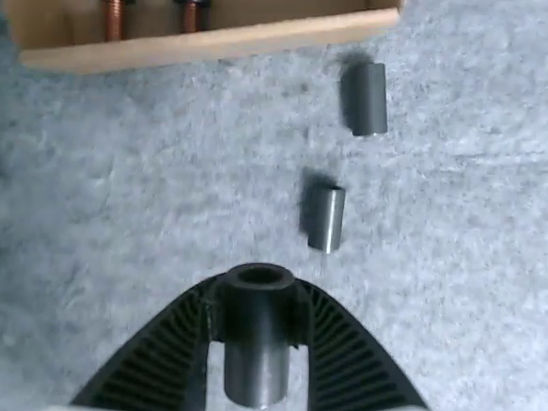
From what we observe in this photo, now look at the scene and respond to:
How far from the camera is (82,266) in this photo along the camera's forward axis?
24.5 cm

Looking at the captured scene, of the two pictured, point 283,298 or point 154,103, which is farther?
point 154,103

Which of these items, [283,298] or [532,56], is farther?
[532,56]

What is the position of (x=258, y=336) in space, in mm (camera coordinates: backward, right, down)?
(-105, -4, 32)

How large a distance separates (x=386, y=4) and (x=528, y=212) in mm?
137

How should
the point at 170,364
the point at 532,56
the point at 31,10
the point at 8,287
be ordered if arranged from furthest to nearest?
the point at 8,287
the point at 532,56
the point at 31,10
the point at 170,364

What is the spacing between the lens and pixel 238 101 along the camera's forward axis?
22.0cm

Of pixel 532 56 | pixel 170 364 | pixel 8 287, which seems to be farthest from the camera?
pixel 8 287

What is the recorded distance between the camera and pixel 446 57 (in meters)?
0.213

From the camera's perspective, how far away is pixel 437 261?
23.9 centimetres

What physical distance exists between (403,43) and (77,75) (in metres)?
0.166

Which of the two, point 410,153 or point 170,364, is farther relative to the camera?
point 410,153

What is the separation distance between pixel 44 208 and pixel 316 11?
17.8 centimetres

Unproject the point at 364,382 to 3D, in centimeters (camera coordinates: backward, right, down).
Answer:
(-8.4, 1.8, 3.5)

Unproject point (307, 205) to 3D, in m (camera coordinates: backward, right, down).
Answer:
(-0.233, 0.019, 0.000)

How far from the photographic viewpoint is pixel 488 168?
0.742 ft

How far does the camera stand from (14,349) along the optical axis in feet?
0.846

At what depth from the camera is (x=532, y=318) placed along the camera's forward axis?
0.246 m

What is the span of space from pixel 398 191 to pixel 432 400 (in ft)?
0.441

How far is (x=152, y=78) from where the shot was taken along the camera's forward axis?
219mm

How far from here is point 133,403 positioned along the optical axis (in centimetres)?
7.6

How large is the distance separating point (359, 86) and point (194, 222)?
0.114 metres

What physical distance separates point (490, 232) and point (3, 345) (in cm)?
29.2
